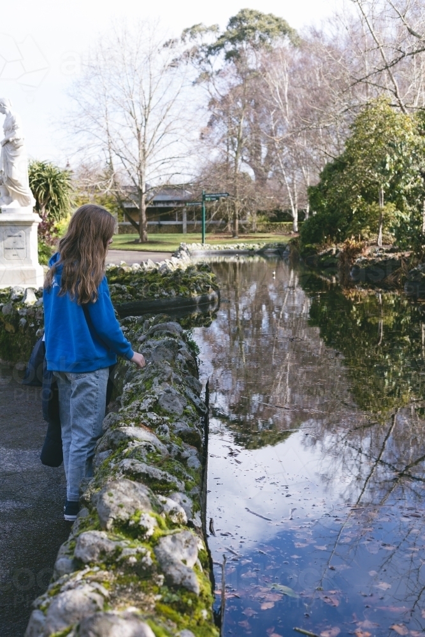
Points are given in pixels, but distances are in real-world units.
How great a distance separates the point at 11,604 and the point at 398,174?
737 inches

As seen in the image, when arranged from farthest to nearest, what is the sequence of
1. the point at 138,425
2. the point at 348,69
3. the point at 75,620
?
the point at 348,69 → the point at 138,425 → the point at 75,620

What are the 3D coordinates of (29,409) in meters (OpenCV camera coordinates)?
(-1.69, 0.84, 6.22)

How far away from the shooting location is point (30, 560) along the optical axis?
11.2 ft

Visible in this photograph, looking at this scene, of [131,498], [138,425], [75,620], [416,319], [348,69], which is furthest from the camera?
[348,69]

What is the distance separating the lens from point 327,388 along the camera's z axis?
7145mm

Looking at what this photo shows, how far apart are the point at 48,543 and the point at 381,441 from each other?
9.48 ft

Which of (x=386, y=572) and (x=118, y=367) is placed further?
(x=118, y=367)

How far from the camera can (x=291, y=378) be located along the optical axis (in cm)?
760

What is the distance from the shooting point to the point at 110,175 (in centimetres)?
3828

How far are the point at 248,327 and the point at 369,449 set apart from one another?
240 inches

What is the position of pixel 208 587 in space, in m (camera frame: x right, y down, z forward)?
(-0.01, 1.01, 2.51)

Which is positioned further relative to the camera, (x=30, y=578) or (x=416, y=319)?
(x=416, y=319)

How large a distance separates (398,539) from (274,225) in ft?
154

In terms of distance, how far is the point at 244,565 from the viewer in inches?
140

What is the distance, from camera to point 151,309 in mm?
12422

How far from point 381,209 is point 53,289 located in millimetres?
18039

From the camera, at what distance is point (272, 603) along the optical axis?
10.5 ft

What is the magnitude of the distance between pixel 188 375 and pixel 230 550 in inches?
86.4

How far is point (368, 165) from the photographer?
21.5 m

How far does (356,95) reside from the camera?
92.8ft

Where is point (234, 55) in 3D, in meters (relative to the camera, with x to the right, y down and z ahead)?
(1.54, -18.69, 47.75)

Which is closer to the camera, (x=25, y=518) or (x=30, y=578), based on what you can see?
(x=30, y=578)
